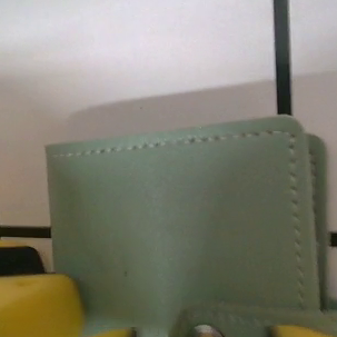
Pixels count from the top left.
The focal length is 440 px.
* **the card holder at pixel <182, 218> distance to camera (centimeters):** 10.5
* **the spot at <154, 223> camera distance (centimeters):** 10.8
* **the spot at <29, 252> camera distance (centimeters):** 14.0
* **the spot at <85, 110> range from camera (centimeters):** 13.6
* **which nearer the spot at <38, 238> or the spot at <229, 189>:** spot at <229, 189>
* **camera-to-spot at <51, 299> distance (centimeters):** 10.4
* **estimated 3D distance, the card holder at pixel <182, 218> to the spot at <154, 223> (centimeters):** 0.8
